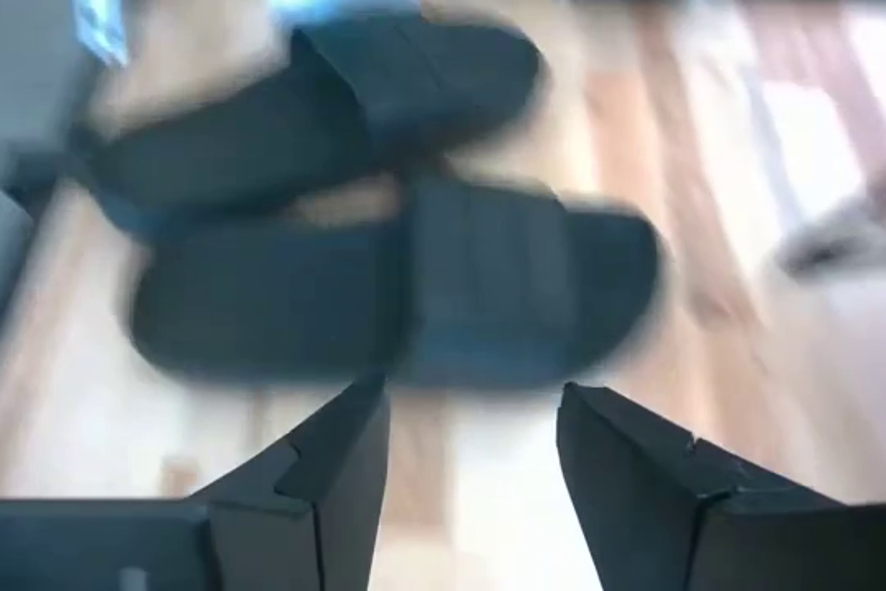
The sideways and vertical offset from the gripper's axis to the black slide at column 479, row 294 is 0.013 m to the right and 0.023 m down.
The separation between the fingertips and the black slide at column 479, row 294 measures 0.122 m.
